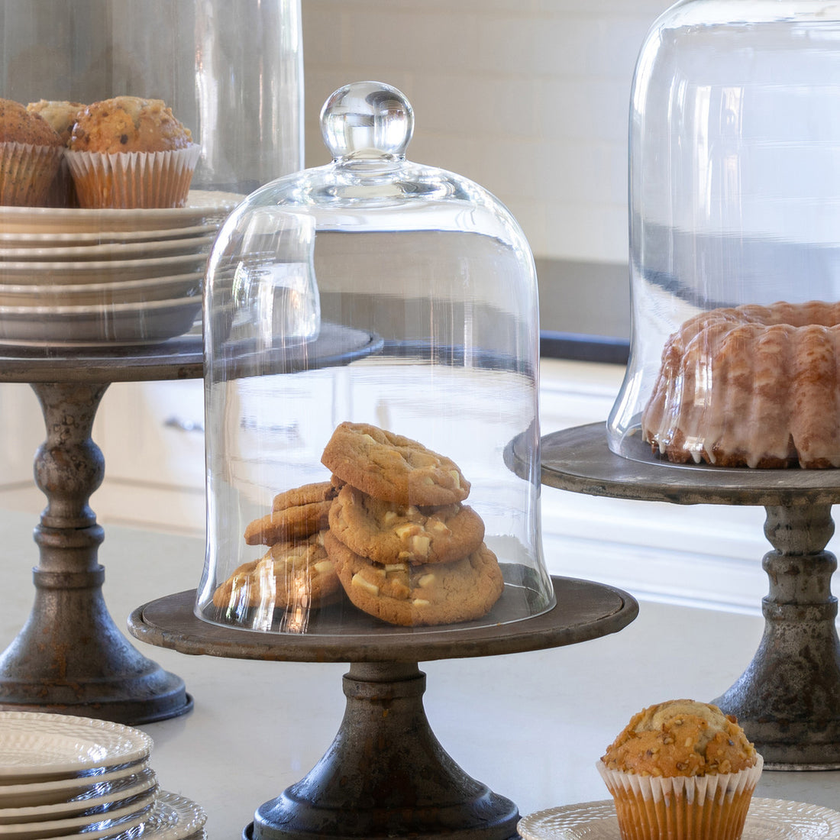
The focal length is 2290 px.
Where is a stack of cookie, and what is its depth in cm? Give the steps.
Position in the image: (371, 538)
Edges: (215, 591), (482, 528)
Apparent size = sqrt((482 - 215)^2 + (591 - 528)^2) = 274 px
Actual size ≈ 13.0 cm
Distance from the camera = focal length * actual size / apparent size = 2290 * 13.0 / 274 = 108.6 cm
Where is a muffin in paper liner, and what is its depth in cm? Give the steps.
Position in the image: (134, 177)
Edges: (73, 181), (194, 170)
Apparent size = sqrt((194 - 73)^2 + (181 - 170)^2) = 121 px
Actual size ≈ 7.2 cm
Distance from the camera = focal length * actual size / apparent size = 2290 * 7.2 / 121 = 136.3 cm
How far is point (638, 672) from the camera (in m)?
1.48
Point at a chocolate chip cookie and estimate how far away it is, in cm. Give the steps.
Position in the image: (418, 586)
Edges: (339, 579), (501, 593)
Apparent size = sqrt((501 - 339)^2 + (593 - 579)^2) = 163 px
Actual size ≈ 7.6 cm
Distance from the camera = focal length * actual size / apparent size = 2290 * 7.6 / 163 = 106.8 cm
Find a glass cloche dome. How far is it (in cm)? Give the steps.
Position in the image: (372, 396)
Edges: (372, 82), (376, 628)
Apparent size = sqrt((376 - 372)^2 + (628 - 82)^2) = 546 px
Actual size ≈ 27.3 cm
Distance from the camera = focal length * actual size / apparent size = 2290 * 27.3 / 546 = 114.5 cm
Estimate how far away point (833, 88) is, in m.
1.33
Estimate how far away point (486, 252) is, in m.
1.17
